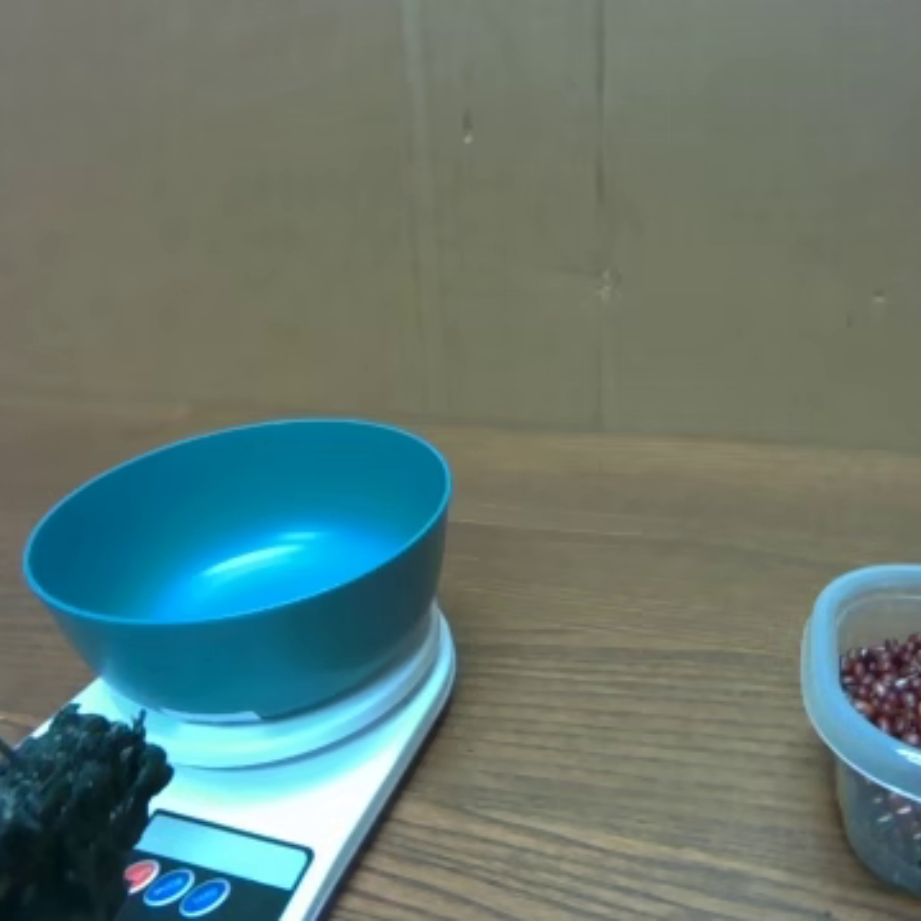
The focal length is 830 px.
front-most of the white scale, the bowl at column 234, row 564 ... the white scale
